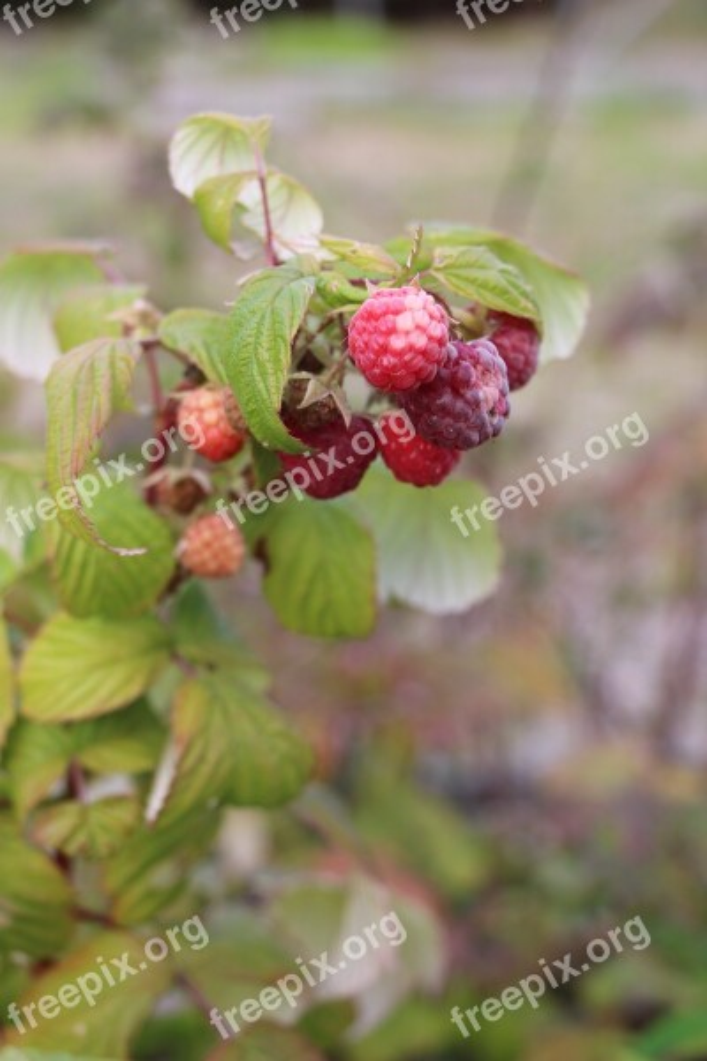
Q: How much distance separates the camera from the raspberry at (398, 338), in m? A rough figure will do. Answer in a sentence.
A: The raspberry at (398, 338) is at a depth of 0.34 metres.
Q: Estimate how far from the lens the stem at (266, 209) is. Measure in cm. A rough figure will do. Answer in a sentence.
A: From the viewpoint of this photo, the stem at (266, 209) is 39 centimetres away.
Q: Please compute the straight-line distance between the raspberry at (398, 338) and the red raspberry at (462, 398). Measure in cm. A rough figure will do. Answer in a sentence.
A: A straight line from the raspberry at (398, 338) to the red raspberry at (462, 398) would be 2 centimetres long.
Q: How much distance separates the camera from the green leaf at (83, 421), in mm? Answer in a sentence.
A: The green leaf at (83, 421) is at a depth of 368 millimetres.
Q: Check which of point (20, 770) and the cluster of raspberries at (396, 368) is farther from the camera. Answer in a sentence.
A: Of point (20, 770) and the cluster of raspberries at (396, 368), the one sitting further away is point (20, 770).
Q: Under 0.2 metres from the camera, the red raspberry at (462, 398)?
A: No.
